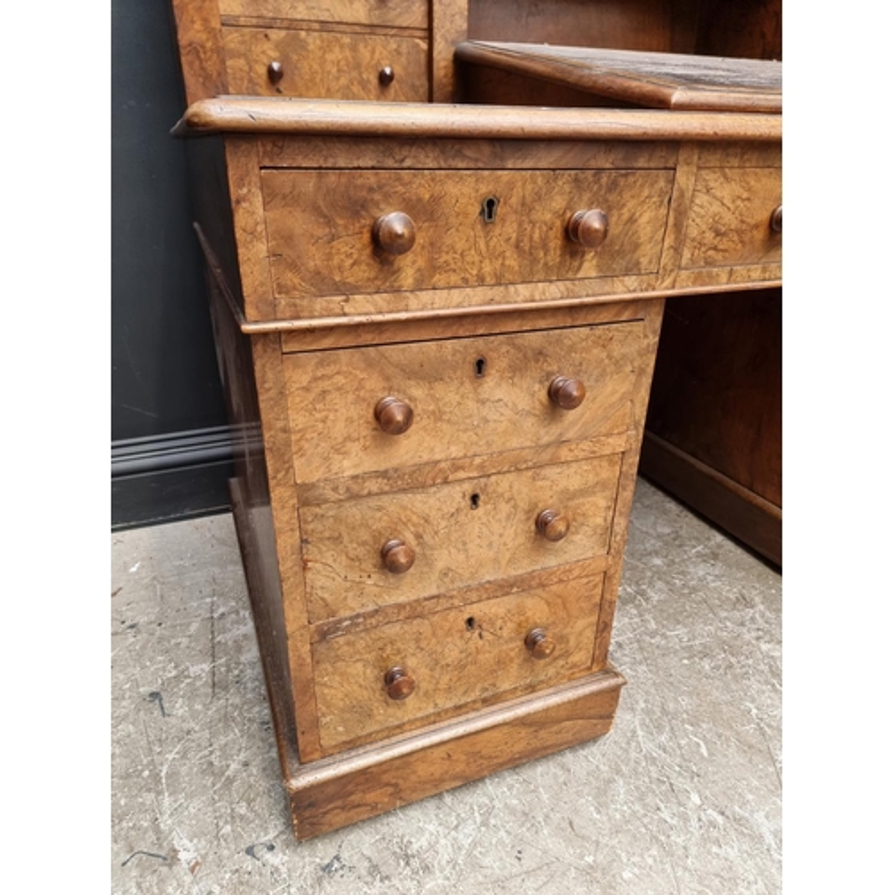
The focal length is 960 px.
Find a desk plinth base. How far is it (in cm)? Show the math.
Pixel: (417, 750)
Endpoints: (271, 711), (604, 733)
Size in pixels = √((604 - 271)² + (733 - 711)²) = 334 px
Real size ≈ 39.1 cm
Depth = focal length · real size / size in pixels = 960 · 39.1 / 334 = 112.4 cm
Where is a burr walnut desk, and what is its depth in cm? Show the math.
Pixel: (441, 414)
Endpoints: (392, 806), (484, 108)
Size in pixels = √((484 - 392)² + (806 - 108)²) = 704 px
Real size ≈ 69.3 cm
Depth = focal length · real size / size in pixels = 960 · 69.3 / 704 = 94.5 cm
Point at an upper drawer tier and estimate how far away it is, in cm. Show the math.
Pixel: (459, 228)
Endpoints: (269, 235), (666, 217)
Size in pixels = √((666 - 269)² + (235 - 217)²) = 397 px
Real size ≈ 35.3 cm
Depth = focal length · real size / size in pixels = 960 · 35.3 / 397 = 85.4 cm
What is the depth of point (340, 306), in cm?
84.8
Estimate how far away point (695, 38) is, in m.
1.458
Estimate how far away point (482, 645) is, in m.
1.103
